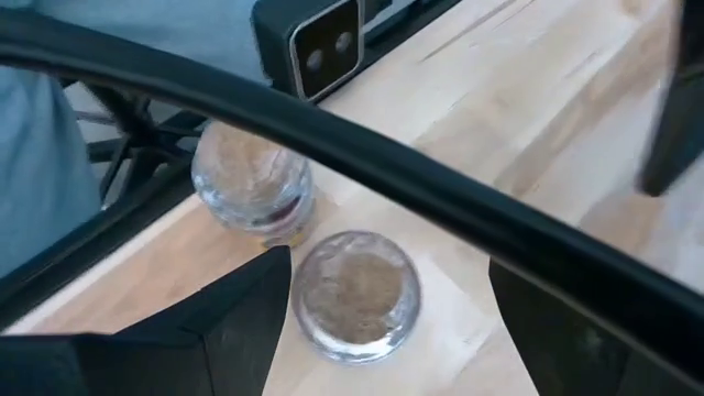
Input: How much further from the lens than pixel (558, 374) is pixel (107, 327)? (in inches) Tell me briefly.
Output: Around 2.7 inches deeper.
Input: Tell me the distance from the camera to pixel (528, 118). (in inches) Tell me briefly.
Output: 8.0 inches, roughly.
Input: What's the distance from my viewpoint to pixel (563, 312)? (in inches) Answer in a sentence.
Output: I'd say 2.8 inches.
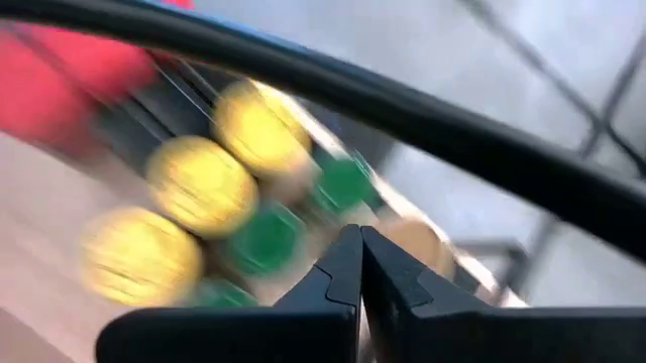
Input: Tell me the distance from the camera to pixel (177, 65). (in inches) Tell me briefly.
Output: 8.4 inches, roughly.
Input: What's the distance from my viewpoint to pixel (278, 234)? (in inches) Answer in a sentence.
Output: I'd say 7.4 inches.
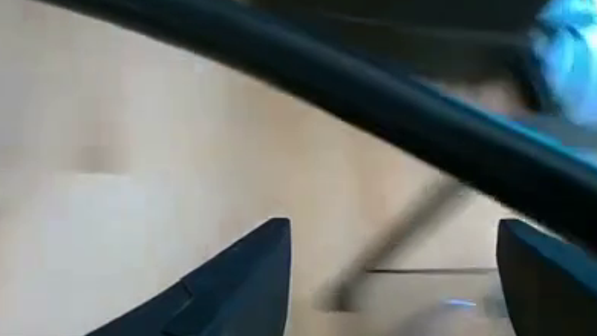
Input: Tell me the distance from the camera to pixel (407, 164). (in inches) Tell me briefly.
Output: 13.6 inches, roughly.
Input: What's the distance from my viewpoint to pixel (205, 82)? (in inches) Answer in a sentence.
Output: I'd say 13.1 inches.
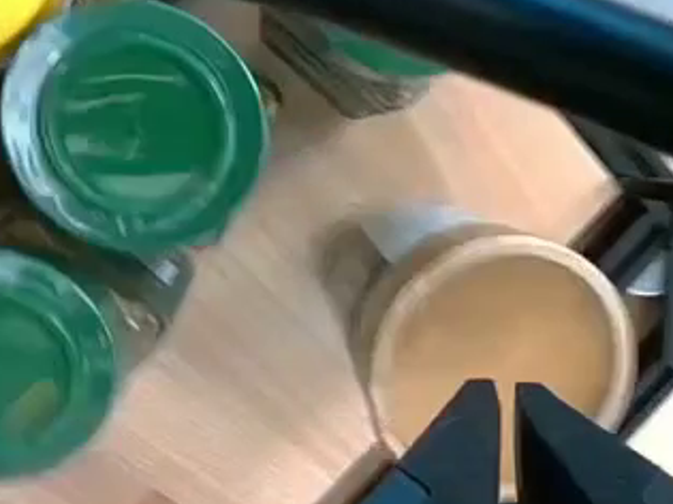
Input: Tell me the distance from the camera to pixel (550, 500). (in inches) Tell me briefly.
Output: 3.0 inches, roughly.
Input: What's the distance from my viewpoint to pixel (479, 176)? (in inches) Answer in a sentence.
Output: I'd say 9.9 inches.
